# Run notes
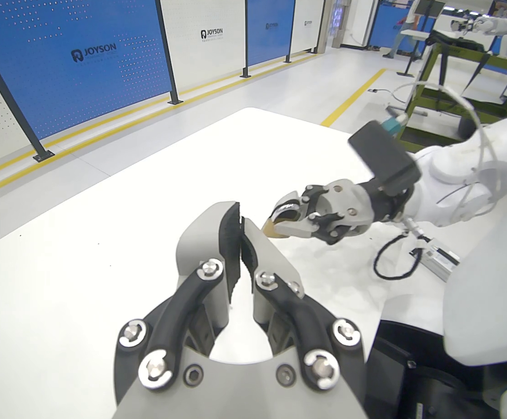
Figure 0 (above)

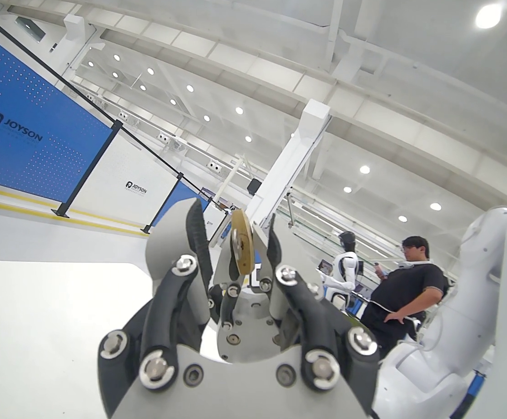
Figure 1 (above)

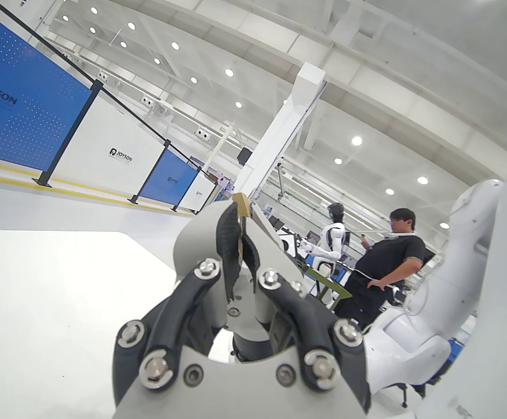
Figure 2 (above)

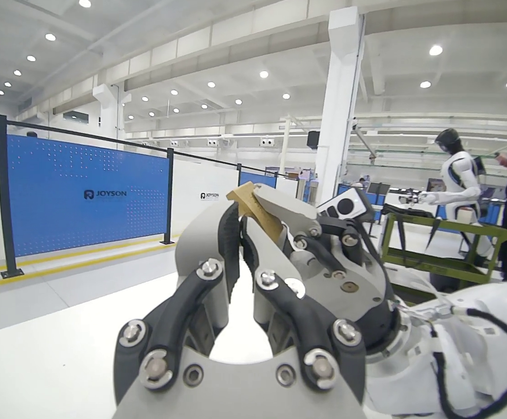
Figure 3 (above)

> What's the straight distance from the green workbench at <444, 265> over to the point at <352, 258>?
6.6 ft.
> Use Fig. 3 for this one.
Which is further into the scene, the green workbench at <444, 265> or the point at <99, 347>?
The green workbench at <444, 265>.
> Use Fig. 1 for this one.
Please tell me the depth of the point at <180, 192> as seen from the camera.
12.8 ft.
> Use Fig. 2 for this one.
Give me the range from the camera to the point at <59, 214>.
5.7 ft.
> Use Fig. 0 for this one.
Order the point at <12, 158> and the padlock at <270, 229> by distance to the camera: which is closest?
The padlock at <270, 229>.
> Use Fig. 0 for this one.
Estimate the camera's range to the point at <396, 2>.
15.3 ft.
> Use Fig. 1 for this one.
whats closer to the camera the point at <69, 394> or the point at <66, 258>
The point at <69, 394>.
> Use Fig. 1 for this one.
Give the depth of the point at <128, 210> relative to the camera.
10.0 ft.
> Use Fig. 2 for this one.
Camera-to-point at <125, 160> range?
9.6 ft.
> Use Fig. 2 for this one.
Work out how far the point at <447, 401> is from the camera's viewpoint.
0.6 ft.
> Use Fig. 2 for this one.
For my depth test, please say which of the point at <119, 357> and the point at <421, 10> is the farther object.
The point at <421, 10>.
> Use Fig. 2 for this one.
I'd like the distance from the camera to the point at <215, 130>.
21.1 ft.
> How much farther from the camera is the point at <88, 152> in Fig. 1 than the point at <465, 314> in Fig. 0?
6.2 ft.
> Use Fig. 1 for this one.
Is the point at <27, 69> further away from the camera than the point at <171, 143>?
No.
